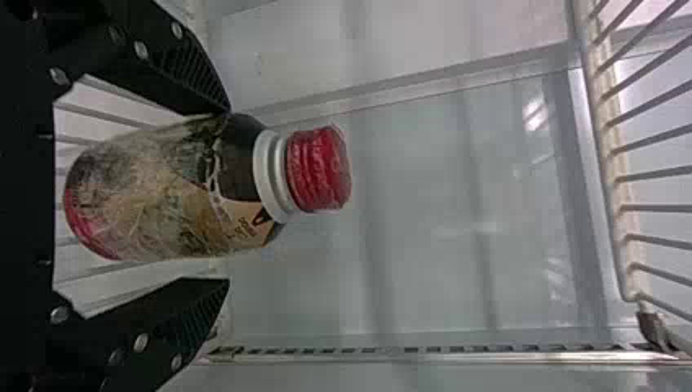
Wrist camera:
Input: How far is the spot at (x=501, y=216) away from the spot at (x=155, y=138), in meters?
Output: about 0.219 m
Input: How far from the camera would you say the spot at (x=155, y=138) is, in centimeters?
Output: about 16.0 cm
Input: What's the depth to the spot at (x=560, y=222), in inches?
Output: about 9.5 in
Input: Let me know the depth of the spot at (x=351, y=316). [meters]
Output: about 0.272 m
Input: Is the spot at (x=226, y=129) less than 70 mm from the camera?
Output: no
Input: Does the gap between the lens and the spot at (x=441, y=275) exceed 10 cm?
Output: yes
